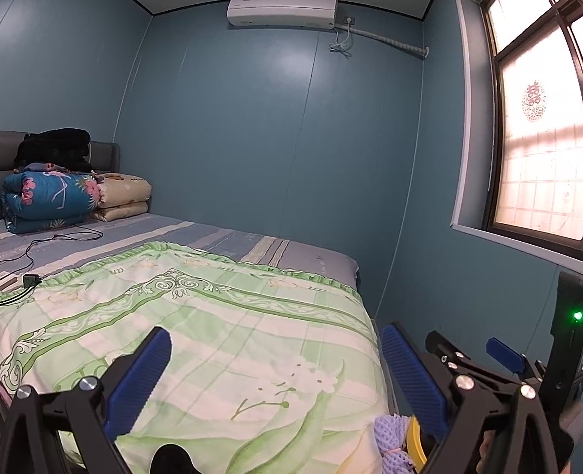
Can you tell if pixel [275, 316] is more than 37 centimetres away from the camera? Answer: yes
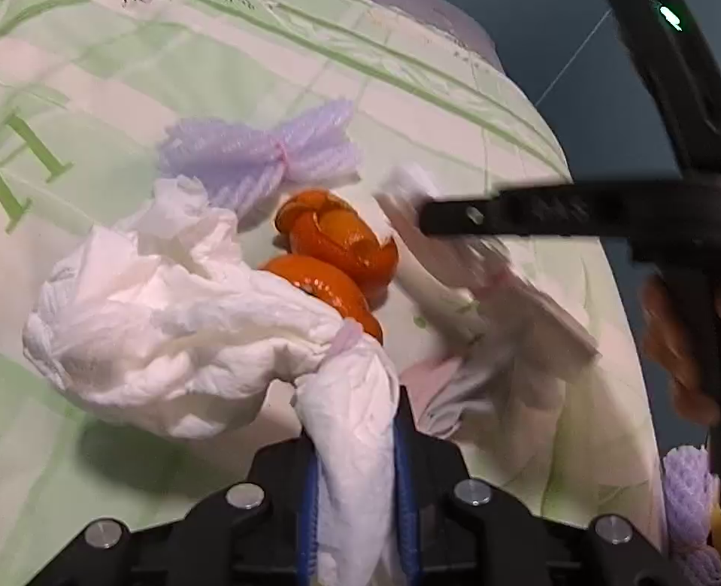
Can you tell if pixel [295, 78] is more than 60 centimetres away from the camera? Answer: no
